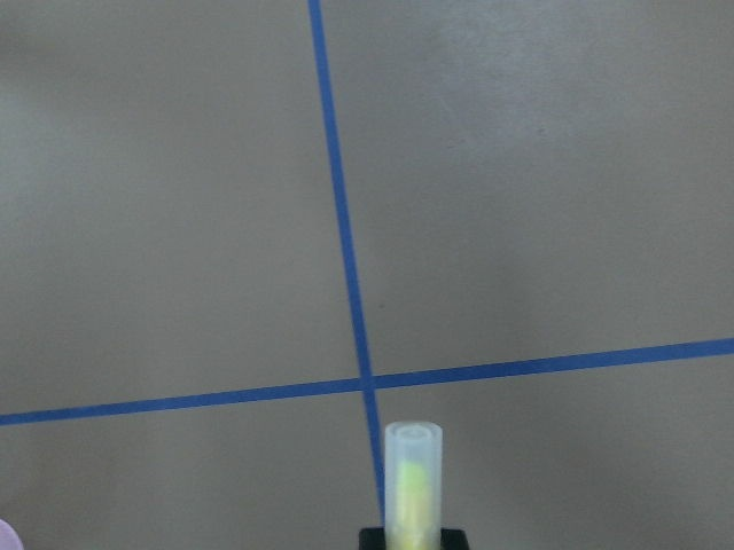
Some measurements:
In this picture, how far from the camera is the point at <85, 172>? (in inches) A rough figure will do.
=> 19 inches
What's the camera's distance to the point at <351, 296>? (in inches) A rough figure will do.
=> 16 inches
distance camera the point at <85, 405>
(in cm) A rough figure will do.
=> 48 centimeters
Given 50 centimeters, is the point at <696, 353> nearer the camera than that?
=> Yes
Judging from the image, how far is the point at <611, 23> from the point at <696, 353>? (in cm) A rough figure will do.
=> 23 centimeters
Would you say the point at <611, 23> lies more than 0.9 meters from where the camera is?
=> No
